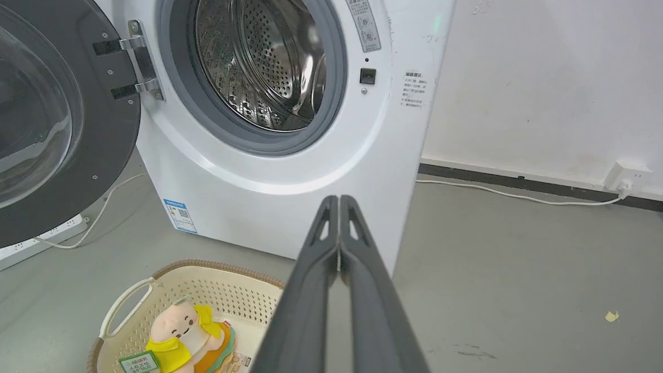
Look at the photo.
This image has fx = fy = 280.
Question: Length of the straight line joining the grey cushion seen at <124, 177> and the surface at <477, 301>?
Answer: No grey cushion visible.

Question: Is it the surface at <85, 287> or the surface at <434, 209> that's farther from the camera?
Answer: The surface at <434, 209>.

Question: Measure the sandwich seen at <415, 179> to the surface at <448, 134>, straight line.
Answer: Not in view.

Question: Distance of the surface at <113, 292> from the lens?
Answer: 63.7 centimeters.

